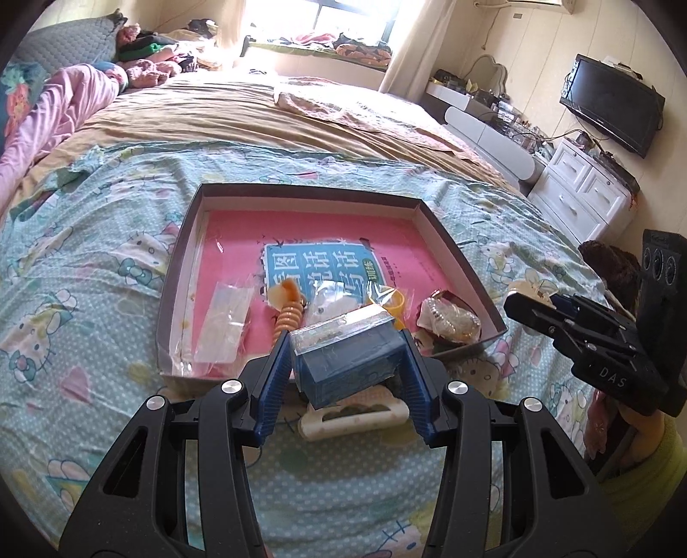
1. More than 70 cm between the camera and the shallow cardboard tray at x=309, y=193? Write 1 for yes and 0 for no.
0
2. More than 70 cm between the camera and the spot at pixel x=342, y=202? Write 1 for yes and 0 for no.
0
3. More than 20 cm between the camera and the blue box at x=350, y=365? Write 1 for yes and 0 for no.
0
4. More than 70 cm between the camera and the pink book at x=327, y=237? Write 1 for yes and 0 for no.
0
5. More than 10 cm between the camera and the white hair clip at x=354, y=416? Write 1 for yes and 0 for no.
1
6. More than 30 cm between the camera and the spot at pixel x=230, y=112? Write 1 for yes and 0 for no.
1
